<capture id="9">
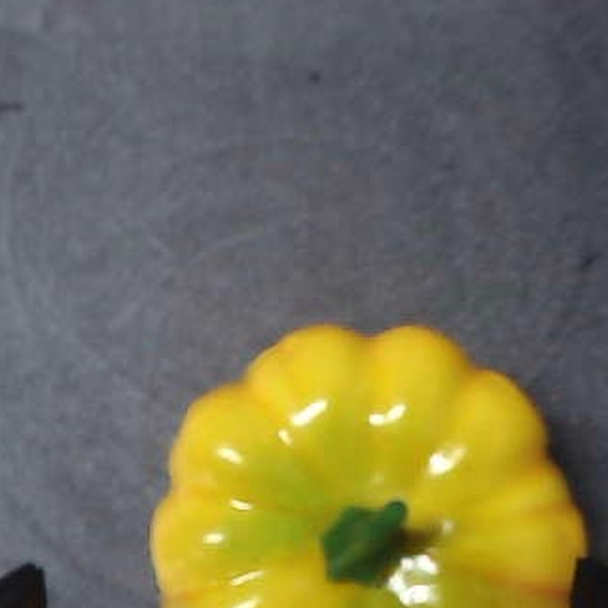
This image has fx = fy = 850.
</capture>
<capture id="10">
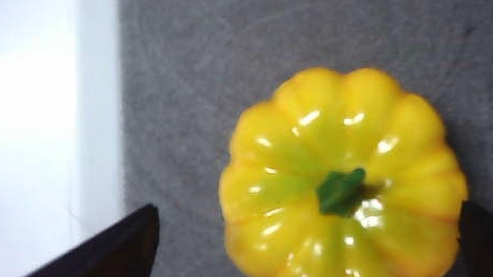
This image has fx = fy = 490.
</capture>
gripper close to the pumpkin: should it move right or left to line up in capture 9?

Right.

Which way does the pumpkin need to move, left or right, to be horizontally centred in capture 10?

Left.

